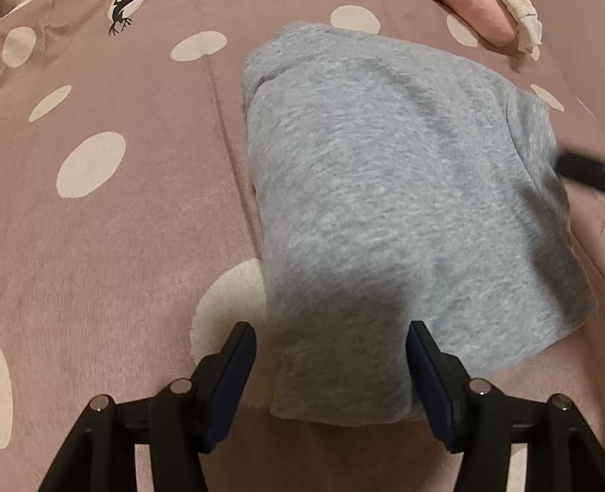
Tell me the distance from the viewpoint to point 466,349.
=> 10.4 cm.
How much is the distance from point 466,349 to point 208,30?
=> 39.7 cm.
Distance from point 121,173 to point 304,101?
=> 13.7 cm.
